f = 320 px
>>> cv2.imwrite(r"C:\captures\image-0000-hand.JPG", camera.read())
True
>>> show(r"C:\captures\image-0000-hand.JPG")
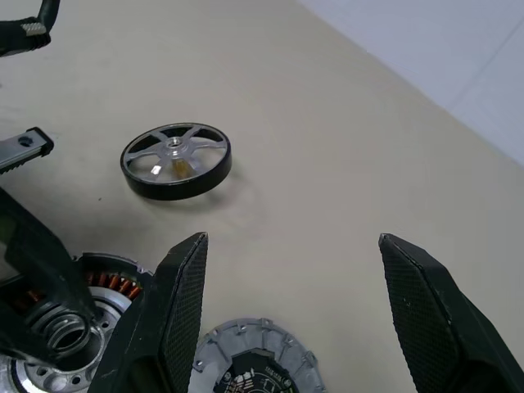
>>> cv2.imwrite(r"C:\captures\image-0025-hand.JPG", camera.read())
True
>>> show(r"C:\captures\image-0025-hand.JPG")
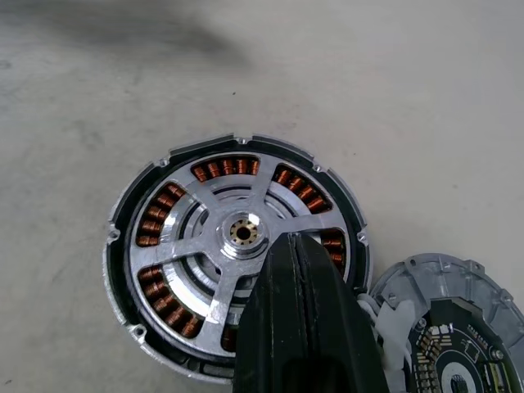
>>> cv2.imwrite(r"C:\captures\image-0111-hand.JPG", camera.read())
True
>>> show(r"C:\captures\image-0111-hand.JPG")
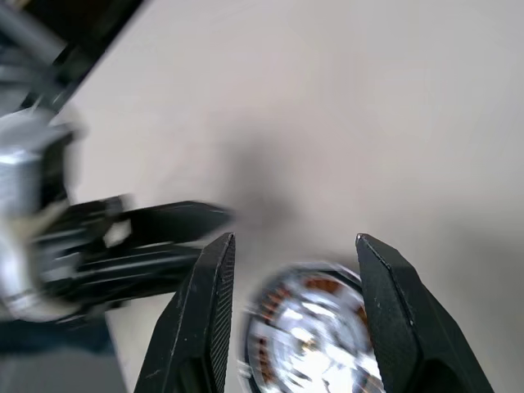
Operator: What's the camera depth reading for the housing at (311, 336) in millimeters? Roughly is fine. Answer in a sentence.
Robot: It's roughly 146 mm from the lens.
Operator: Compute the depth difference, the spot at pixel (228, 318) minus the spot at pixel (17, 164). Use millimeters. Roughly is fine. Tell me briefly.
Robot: Approximately -74 mm.
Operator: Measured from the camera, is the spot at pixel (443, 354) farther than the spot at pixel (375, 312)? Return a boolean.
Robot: false
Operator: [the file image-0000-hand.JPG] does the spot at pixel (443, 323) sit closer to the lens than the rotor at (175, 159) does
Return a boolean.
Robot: true
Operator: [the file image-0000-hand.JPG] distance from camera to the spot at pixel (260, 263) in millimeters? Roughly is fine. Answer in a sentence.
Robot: Its depth is about 182 mm.
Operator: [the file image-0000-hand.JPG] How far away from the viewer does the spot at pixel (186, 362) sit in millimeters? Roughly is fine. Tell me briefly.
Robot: Around 76 mm.
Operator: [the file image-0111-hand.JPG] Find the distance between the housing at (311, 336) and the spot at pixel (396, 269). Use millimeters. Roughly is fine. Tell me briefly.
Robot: About 83 mm, straight-line.
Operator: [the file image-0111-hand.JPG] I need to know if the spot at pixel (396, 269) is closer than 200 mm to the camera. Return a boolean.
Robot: true
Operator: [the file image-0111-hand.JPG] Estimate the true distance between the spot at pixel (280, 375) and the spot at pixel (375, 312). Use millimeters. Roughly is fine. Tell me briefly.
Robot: Around 85 mm.
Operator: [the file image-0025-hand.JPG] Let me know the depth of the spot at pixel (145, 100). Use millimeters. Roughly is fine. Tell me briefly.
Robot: Estimated at 170 mm.
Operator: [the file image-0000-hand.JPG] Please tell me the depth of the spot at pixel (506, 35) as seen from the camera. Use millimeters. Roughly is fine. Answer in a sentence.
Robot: It's about 448 mm away.
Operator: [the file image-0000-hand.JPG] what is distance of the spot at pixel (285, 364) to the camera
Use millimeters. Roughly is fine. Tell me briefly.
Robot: 132 mm from the camera.
